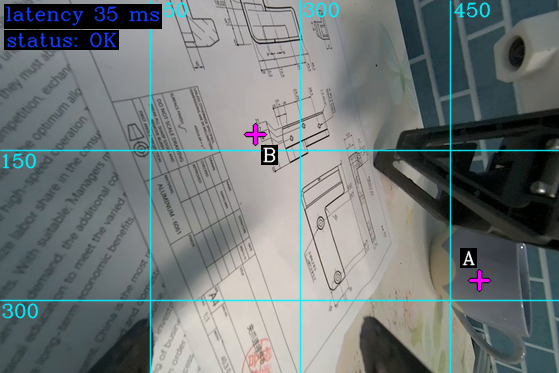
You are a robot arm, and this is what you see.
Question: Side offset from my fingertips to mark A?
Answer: 24.5 centimeters to the right or so.

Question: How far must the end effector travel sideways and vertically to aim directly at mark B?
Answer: Adjust 0.2 centimeters to the right and 4.7 centimeters up.

